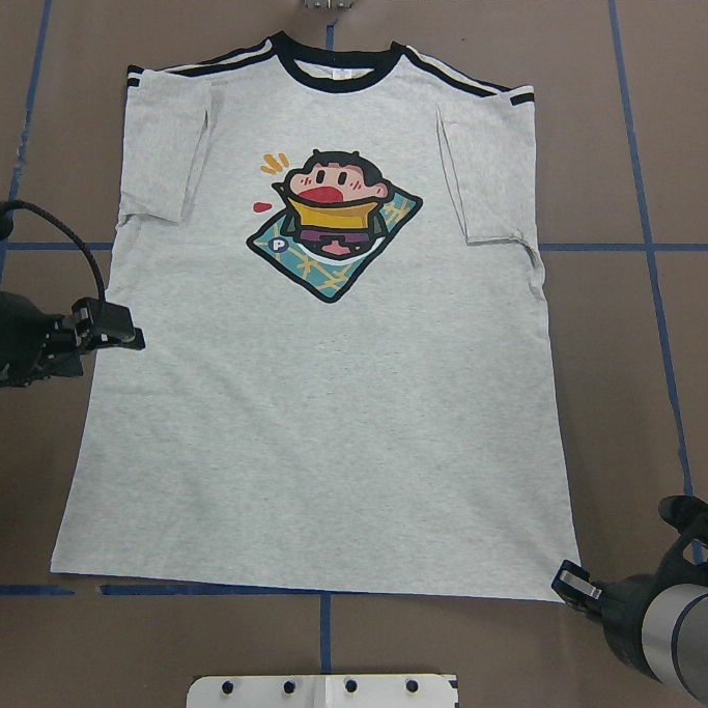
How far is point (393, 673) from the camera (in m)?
0.719
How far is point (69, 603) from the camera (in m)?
0.749
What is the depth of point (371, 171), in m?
0.934
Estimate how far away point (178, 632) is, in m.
0.741
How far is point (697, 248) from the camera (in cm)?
90.0
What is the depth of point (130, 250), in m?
0.888
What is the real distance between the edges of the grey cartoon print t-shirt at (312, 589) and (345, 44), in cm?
71.0
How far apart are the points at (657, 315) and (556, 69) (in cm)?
37.4
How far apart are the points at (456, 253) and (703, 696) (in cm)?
54.8
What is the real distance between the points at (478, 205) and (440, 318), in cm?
16.9
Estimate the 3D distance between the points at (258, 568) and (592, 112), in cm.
72.4
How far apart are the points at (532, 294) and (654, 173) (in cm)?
24.5
